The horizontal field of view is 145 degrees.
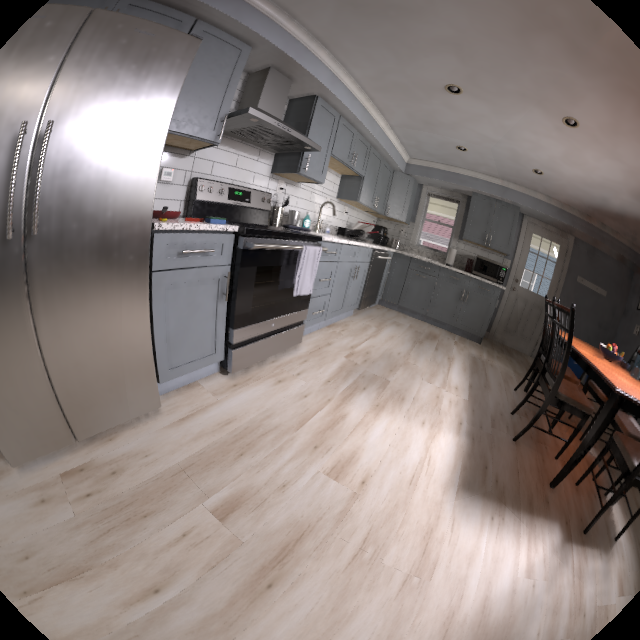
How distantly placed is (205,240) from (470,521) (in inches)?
71.94

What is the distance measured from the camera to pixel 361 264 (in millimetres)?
2736

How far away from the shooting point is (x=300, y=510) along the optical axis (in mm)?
790

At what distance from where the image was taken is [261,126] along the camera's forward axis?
48.85 inches

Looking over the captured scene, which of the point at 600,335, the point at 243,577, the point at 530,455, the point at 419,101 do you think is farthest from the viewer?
the point at 600,335

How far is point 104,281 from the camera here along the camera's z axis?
25.94 inches

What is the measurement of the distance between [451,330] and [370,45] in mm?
3578

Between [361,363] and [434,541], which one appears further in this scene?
[361,363]

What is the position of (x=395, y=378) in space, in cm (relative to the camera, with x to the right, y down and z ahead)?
(60.0, 46.5, 191.1)

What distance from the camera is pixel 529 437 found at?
133.0cm

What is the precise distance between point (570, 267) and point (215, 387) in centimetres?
494.3

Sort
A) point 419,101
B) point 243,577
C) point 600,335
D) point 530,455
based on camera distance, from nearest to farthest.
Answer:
1. point 243,577
2. point 530,455
3. point 419,101
4. point 600,335

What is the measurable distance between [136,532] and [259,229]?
1486mm

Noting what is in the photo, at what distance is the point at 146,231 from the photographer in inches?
29.08

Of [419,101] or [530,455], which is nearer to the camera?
[530,455]

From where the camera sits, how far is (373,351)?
230.3 centimetres

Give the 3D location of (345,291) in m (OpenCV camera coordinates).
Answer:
(0.270, -0.301, 2.649)

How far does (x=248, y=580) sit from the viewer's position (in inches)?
18.61

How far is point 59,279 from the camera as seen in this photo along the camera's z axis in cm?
50.1

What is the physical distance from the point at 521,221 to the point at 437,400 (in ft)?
11.157

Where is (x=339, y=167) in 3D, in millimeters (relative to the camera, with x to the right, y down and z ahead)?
(221, -1726, 2495)

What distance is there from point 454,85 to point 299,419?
263.9cm

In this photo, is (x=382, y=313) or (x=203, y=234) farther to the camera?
(x=382, y=313)
